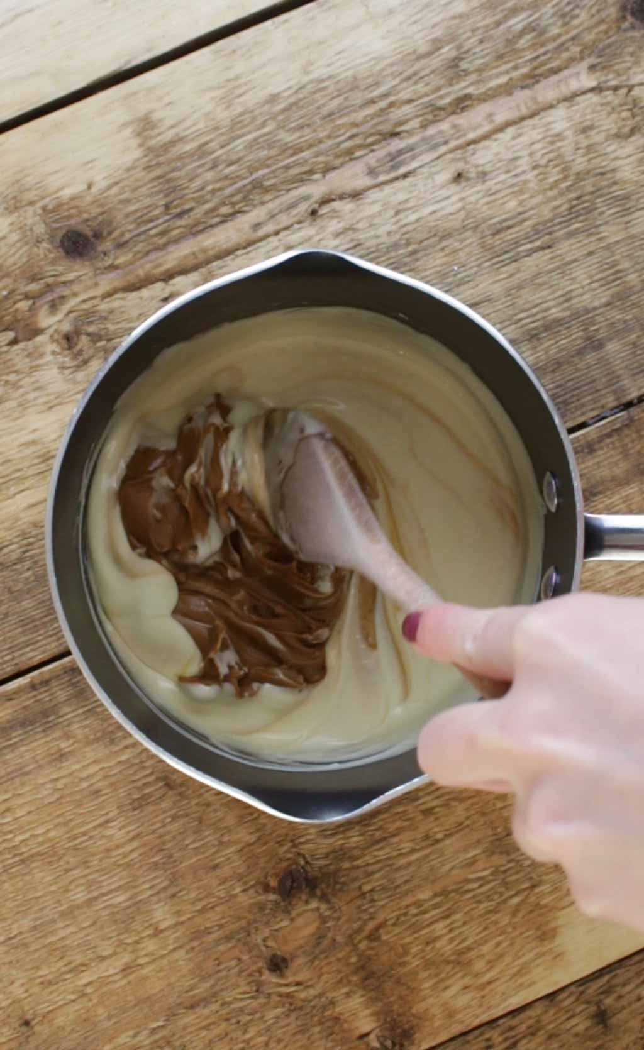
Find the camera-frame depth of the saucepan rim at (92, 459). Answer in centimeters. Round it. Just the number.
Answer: 53
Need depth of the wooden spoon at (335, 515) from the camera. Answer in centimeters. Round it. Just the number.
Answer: 55
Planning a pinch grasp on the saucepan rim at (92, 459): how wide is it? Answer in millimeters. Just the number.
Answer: 168
